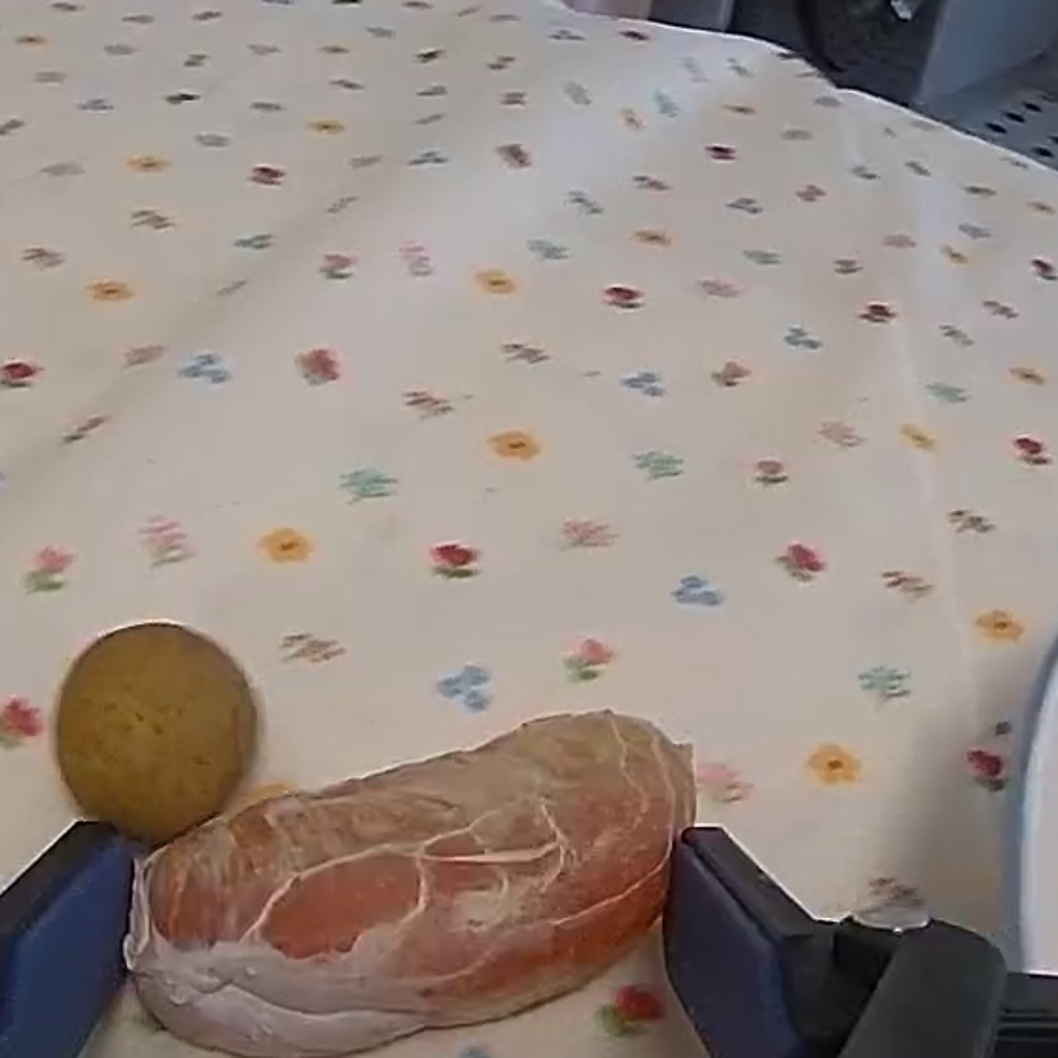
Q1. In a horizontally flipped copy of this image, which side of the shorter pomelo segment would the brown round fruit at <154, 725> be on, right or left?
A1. right

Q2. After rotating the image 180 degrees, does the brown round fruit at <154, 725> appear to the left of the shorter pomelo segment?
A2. no

